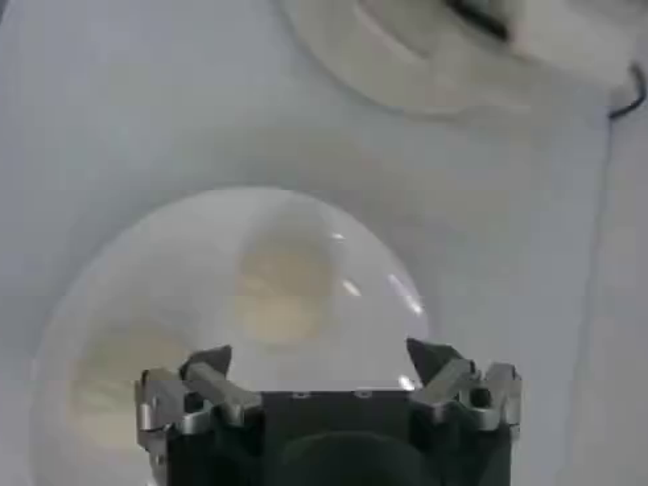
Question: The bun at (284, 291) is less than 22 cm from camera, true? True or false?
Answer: false

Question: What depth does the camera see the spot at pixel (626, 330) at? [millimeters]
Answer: 433 mm

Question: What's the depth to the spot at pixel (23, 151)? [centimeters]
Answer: 29.1 cm

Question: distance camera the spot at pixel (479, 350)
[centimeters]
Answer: 42.1 cm

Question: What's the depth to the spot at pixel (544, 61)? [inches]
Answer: 8.6 in

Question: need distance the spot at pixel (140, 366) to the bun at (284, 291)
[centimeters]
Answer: 12.1 cm

